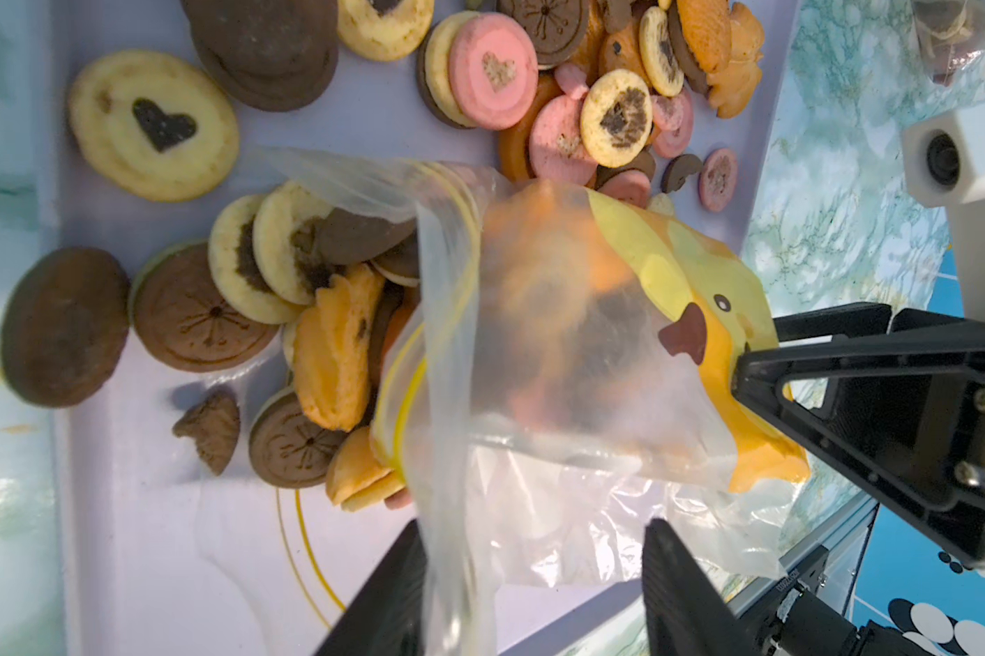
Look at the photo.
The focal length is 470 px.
<question>Starting from the tray @ x=188, y=645, which way in the image do you go to reach the ziploc bag @ x=578, y=277: up or down?</question>
<answer>up</answer>
<question>to avoid bumping into the ziploc bag @ x=578, y=277, should the gripper go left or right?</question>
<answer>left</answer>
<question>Are the parallel jaws to the left of the tray @ x=188, y=645? Yes or no?</question>
<answer>no</answer>
<question>Is 50 millimeters forward too far, in the sense that the gripper's fingertips would go past the tray @ x=188, y=645? Yes or no?</question>
<answer>yes</answer>
